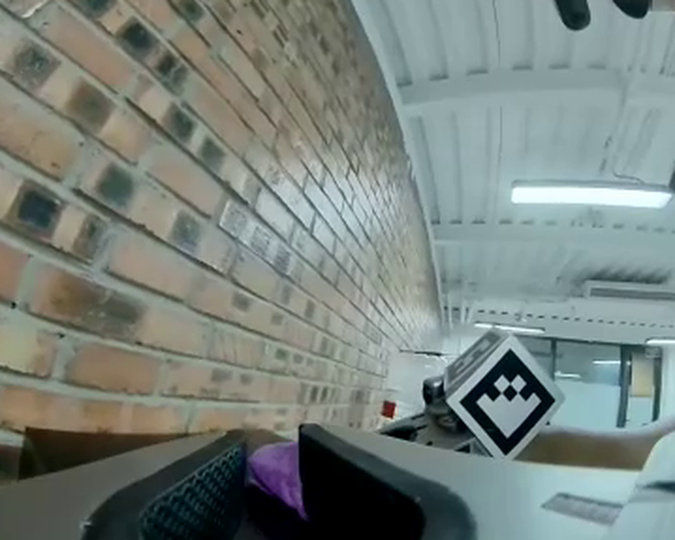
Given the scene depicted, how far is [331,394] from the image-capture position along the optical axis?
781mm

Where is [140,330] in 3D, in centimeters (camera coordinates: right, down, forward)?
(-22.1, 7.0, 26.6)

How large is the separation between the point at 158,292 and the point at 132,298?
3.5cm

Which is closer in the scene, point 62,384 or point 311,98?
point 62,384

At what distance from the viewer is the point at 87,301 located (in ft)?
0.688

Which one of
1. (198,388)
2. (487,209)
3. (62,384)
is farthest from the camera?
(487,209)

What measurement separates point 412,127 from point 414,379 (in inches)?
70.28

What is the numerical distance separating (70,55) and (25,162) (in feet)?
0.420

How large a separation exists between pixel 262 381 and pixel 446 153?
7.573ft

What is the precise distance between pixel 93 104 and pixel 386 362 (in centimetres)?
139.9

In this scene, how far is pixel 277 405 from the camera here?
20.88 inches

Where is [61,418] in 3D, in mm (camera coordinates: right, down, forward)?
(-265, 152, 175)

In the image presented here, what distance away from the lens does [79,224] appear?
20.0 cm

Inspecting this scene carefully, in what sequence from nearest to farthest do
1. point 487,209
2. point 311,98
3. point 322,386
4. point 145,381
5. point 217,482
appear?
point 217,482 < point 145,381 < point 311,98 < point 322,386 < point 487,209

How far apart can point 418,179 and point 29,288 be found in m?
2.109

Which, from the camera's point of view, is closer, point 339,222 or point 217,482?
point 217,482

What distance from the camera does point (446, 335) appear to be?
175.60 inches

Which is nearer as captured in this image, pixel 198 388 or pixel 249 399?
pixel 198 388

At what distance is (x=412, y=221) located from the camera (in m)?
1.766

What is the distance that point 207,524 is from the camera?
0.210 feet

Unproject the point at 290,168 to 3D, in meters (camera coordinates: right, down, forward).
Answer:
(-0.087, -0.202, 0.539)

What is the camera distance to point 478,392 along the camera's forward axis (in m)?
0.178

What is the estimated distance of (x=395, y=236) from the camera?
1363 millimetres
